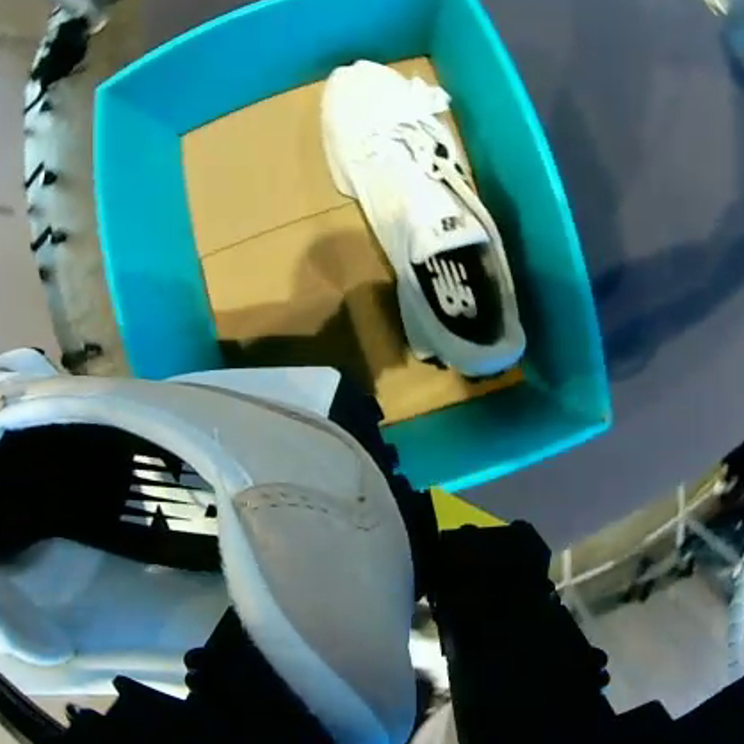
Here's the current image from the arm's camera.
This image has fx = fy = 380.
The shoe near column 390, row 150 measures 7.4 cm across.
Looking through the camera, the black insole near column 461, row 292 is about 29.7 cm away.
